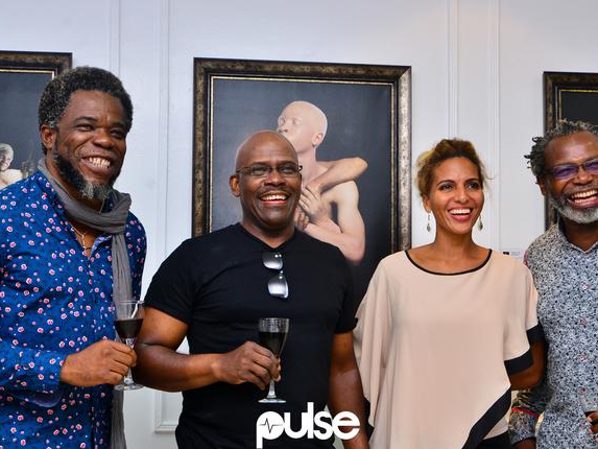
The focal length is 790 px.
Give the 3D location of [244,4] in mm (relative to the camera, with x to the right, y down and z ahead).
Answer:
(-274, -1109, 3981)

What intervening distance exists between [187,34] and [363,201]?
1207 millimetres

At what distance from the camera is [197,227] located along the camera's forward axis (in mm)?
3848

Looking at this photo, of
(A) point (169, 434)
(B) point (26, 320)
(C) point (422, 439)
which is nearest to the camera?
(B) point (26, 320)

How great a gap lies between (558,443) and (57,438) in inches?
62.8

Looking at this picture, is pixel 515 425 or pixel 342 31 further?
pixel 342 31

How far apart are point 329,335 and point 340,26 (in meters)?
2.04

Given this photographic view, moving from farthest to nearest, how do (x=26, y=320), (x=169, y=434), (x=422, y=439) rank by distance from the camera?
1. (x=169, y=434)
2. (x=422, y=439)
3. (x=26, y=320)

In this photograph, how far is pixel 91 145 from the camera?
2271 millimetres

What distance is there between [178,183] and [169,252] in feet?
1.13

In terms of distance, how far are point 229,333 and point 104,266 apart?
420 mm

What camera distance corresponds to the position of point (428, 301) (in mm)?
2616

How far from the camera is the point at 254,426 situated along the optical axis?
7.69 feet

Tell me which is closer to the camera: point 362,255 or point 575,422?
point 575,422

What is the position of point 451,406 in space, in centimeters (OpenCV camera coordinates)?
(49, 58, 253)

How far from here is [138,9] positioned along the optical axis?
3.92 m

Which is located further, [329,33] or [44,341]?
[329,33]

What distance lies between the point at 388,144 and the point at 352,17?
0.68m

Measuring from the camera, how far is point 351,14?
403 centimetres

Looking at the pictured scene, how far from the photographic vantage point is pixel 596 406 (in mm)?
2311

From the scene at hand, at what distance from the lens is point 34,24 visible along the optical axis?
385 cm

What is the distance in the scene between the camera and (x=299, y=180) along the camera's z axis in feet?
8.32

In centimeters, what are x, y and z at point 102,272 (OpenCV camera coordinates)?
(-57, 14, 229)
